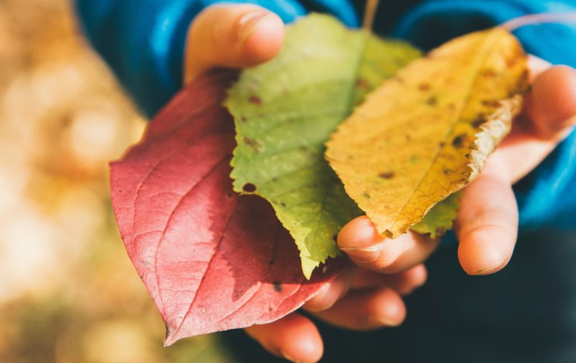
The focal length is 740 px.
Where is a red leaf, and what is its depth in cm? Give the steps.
Pixel: (203, 225)
Edge pixels: (160, 114), (244, 326)
Size in pixels = √((244 - 160)² + (326 - 114)²) = 228 px
True size ≈ 5.0 cm
Depth = focal length · true size / size in pixels = 740 · 5.0 / 228 = 16.2 cm
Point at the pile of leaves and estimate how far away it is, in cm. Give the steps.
Pixel: (307, 164)
Edge pixels: (131, 256), (523, 52)
Size in pixels = √((523 - 131)² + (256 - 52)²) = 442 px
True size ≈ 10.2 cm
Depth = focal length · true size / size in pixels = 740 · 10.2 / 442 = 17.1 cm
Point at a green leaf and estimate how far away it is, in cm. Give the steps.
Pixel: (305, 122)
Edge pixels: (303, 271), (331, 19)
Size in pixels = √((331 - 303)² + (271 - 19)²) = 254 px
True size ≈ 6.3 cm
Depth = focal length · true size / size in pixels = 740 · 6.3 / 254 = 18.4 cm
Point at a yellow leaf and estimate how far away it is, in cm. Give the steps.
Pixel: (430, 127)
Edge pixels: (356, 201), (518, 42)
Size in pixels = √((518 - 356)² + (201 - 42)²) = 227 px
True size ≈ 5.5 cm
Depth = focal length · true size / size in pixels = 740 · 5.5 / 227 = 17.9 cm
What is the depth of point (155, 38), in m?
0.241
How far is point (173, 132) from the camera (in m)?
0.184
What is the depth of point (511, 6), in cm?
24.0
